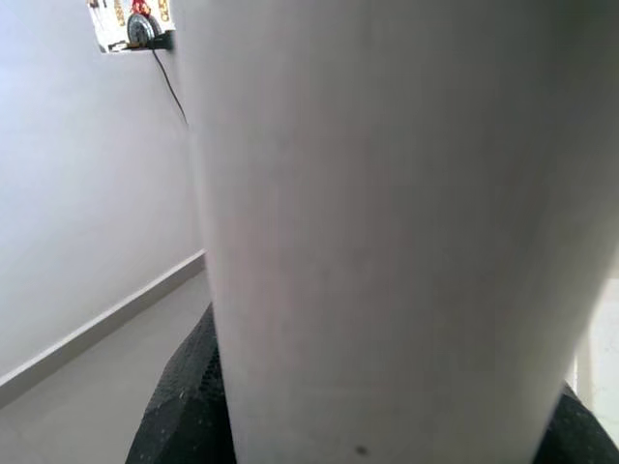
> What is the distance between point (371, 84) and point (426, 84), measured point to point? In cm, please. Format: JSON
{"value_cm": 0.7}
> Between point (322, 249) and point (408, 290), how far is it? In cm, please. Format: JSON
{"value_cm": 1.4}
> Measure how far point (323, 171) and point (409, 233) are from each other. In cm, please. Format: JSON
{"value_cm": 1.5}
